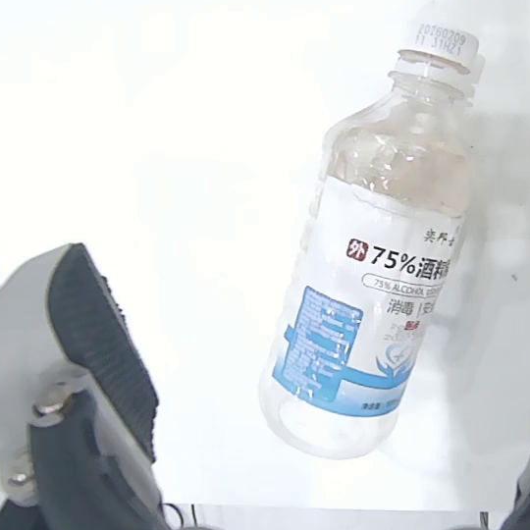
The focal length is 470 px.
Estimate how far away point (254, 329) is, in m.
0.260
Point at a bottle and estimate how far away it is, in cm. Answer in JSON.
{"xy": [381, 239], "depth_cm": 17.0}
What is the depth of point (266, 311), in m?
0.256
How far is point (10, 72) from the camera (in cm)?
24.4
